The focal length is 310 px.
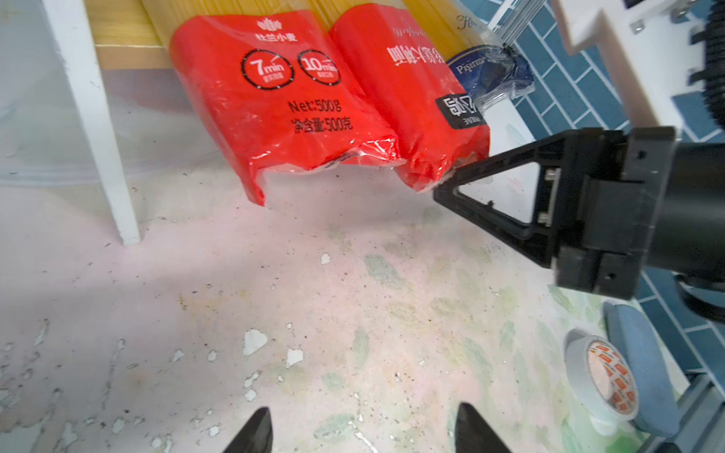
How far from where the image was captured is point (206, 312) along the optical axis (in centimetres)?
24.8

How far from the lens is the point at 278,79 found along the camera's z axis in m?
0.15

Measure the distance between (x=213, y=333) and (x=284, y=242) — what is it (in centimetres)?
9.6

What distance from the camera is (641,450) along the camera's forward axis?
374mm

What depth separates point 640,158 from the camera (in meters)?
0.12

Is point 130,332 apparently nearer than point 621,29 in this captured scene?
No

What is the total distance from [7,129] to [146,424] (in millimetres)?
245

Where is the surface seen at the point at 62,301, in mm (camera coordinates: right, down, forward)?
(-209, 49, 215)

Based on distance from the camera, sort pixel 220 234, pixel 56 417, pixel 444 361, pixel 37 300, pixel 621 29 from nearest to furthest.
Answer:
pixel 621 29
pixel 56 417
pixel 37 300
pixel 220 234
pixel 444 361

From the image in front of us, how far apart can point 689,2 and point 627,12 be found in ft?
0.07

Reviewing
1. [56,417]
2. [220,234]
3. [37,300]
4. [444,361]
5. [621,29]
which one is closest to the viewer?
[621,29]

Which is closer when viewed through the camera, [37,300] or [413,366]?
[37,300]

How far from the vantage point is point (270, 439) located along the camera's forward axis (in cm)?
9.2

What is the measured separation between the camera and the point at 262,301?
0.884ft

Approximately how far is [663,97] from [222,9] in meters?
0.21

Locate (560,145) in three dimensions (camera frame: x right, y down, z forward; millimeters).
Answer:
(99, -38, 156)

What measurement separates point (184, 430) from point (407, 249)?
25.3cm

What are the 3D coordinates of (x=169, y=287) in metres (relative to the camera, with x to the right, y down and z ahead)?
(-0.153, 0.045, 0.246)

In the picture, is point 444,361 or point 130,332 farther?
point 444,361

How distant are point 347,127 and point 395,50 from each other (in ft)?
0.23

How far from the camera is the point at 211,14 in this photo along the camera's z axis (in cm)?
15.5

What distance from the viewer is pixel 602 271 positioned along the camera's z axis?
131 mm

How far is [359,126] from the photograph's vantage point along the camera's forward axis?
156mm
